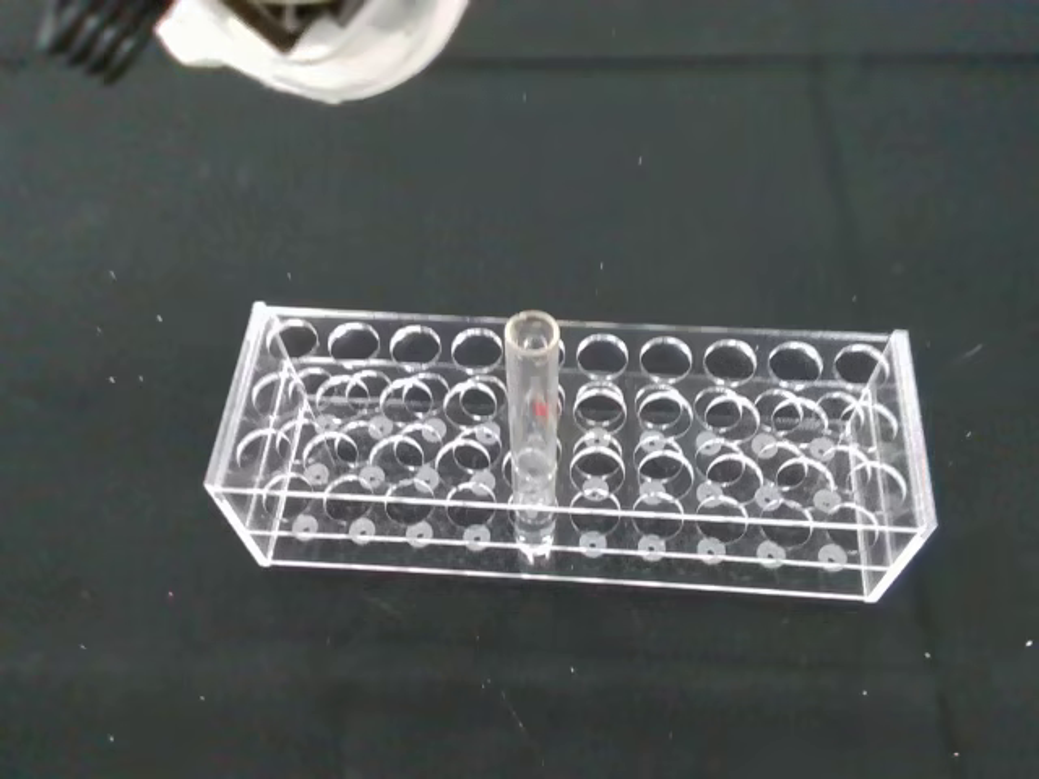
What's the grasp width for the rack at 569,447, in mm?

104 mm

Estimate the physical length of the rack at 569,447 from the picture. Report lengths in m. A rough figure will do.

0.25 m

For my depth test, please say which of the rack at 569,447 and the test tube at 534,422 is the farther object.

the rack

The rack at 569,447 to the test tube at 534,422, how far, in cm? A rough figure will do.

9 cm

